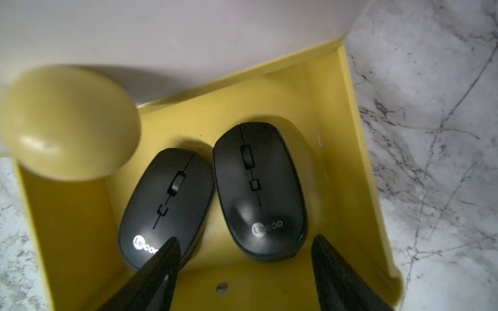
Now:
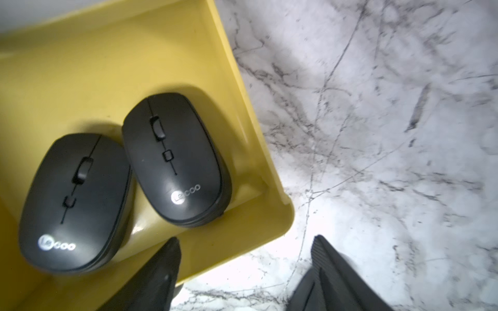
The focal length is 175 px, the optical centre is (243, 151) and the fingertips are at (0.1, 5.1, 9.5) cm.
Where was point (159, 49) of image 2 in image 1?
[258, 84]
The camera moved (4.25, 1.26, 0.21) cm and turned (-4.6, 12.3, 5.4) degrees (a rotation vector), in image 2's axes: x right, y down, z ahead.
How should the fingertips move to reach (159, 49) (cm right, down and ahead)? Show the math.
In image 1: (258, 84)
Lens distortion: small
Corrected for the turn = (258, 84) rotated by (4.6, -12.3, -5.4) degrees = (213, 67)
Shift in x = 213 − 159 = 54 px
Pixels from centre = 213 − 243 = -30 px
Depth = (focal length × move right − pixels from centre × move ahead) ÷ shift = (175 × 4.25 − (-30) × 0.21) ÷ 54 = (743.75 − (-6.3)) ÷ 54 = 750.05 ÷ 54 = 13.9 cm
Right of the camera ≈ -6.7 cm
Down from the camera ≈ -7.6 cm
Offset = (right, down, depth) − fingertips = (-6.7, -7.6, 13.9) − (0.1, 5.1, 9.5) = (-6.8, -12.7, 4.4) cm
Between the fingers? no
